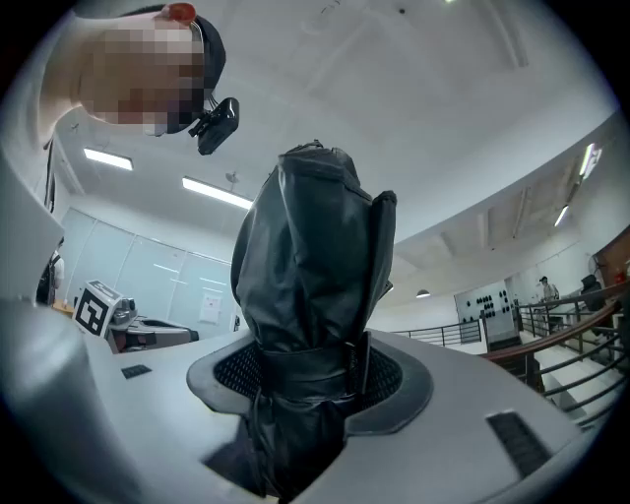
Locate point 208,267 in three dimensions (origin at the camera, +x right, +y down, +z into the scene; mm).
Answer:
(-1873, 262, 2268)

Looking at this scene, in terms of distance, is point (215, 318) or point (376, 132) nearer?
point (376, 132)

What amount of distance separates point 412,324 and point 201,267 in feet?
26.548

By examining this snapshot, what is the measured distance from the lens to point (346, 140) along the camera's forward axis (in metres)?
1.845

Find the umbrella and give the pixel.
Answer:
(316, 246)

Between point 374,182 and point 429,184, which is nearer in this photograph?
point 429,184

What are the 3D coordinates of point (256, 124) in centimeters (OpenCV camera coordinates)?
(-81.5, -175.8, 160.1)

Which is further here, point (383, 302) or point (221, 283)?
point (383, 302)

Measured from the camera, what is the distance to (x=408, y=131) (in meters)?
1.575

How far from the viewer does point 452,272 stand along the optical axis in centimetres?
509.0

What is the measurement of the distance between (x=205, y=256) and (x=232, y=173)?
5.365ft

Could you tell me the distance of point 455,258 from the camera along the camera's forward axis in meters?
5.080

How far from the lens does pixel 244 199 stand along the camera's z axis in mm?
1768

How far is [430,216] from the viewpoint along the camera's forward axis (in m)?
1.236

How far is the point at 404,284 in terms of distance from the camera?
6689 millimetres

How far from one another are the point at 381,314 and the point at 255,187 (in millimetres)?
7995

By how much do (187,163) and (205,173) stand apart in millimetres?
379

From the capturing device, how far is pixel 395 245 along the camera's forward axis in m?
1.539
